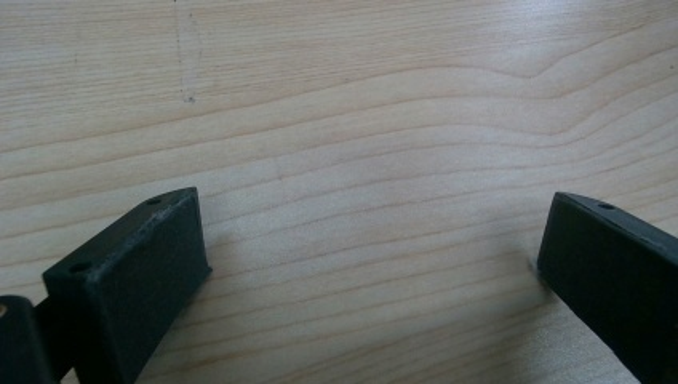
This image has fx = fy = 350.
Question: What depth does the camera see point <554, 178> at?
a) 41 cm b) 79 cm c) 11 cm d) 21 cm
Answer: c

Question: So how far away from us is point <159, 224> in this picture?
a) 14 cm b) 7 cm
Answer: b

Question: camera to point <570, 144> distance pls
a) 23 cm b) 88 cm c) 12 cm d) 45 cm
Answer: c

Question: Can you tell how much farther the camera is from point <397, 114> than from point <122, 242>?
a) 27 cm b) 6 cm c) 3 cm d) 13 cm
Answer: b

